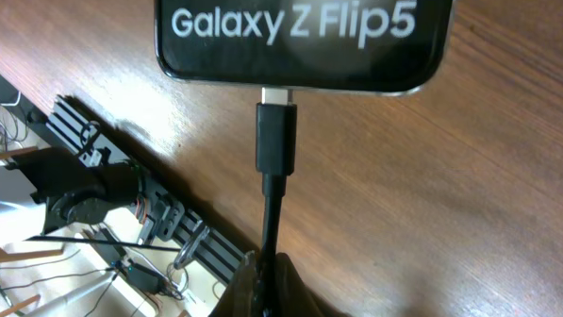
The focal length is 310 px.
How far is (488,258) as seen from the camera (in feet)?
1.061

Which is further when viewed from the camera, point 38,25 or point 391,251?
point 38,25

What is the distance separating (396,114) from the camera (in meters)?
0.339

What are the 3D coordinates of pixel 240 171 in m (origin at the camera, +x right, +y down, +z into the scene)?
(-0.056, 0.017, 0.409)

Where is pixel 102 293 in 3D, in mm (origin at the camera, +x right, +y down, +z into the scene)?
(-1065, 804, 1777)

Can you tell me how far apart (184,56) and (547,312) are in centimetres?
41.2

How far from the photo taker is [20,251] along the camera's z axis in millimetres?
1901

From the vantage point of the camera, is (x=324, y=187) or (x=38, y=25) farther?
(x=38, y=25)

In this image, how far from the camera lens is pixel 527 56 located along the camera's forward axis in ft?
0.968

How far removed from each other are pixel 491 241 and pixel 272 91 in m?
0.342

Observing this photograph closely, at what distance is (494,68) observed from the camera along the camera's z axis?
0.304 meters

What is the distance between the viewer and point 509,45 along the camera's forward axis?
0.980 feet

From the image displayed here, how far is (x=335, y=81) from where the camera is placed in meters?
0.068

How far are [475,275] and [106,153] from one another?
49.9 cm

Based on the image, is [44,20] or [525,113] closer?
[525,113]

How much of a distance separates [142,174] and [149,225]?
72mm

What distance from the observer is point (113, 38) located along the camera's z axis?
460 mm

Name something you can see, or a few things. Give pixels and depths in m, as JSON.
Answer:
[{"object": "charger", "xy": [277, 141], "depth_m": 0.083}]
